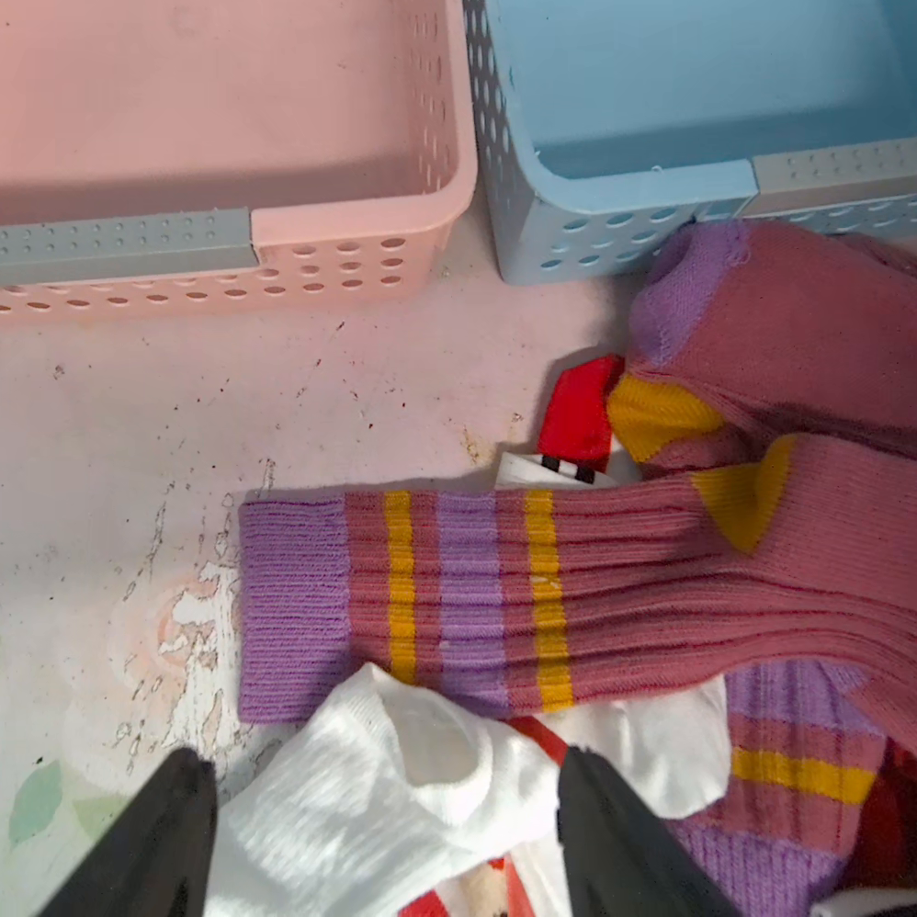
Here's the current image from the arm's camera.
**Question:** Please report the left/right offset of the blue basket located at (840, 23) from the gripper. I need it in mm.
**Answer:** 203 millimetres to the right

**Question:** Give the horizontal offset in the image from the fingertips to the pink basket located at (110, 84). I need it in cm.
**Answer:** 12.3 centimetres to the left

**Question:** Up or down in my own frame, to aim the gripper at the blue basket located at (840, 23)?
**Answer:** Up

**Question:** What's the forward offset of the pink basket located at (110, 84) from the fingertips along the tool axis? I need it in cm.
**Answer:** Approx. 24.2 centimetres

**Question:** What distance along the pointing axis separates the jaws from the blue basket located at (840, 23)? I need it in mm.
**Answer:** Approx. 257 millimetres

